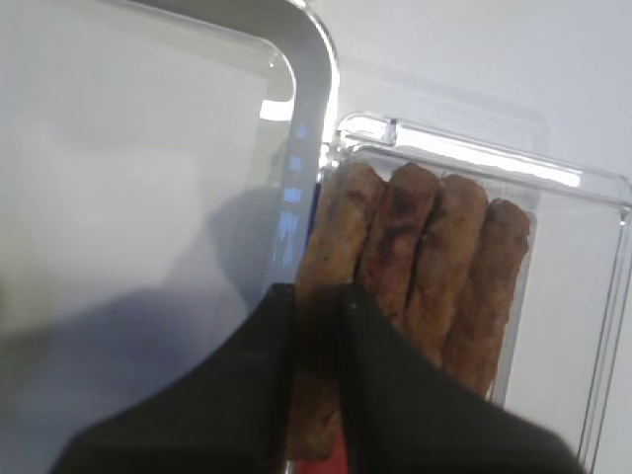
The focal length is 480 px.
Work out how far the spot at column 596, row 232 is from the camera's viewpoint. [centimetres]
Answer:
roughly 26.1 centimetres
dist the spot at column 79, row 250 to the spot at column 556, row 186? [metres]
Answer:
roughly 0.197 metres
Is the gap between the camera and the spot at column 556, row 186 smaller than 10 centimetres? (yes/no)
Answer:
no
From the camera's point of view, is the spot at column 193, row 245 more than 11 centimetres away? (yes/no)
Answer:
yes
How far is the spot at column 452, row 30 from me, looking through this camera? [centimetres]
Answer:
roughly 22.6 centimetres
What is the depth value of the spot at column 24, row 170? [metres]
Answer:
roughly 0.174 metres
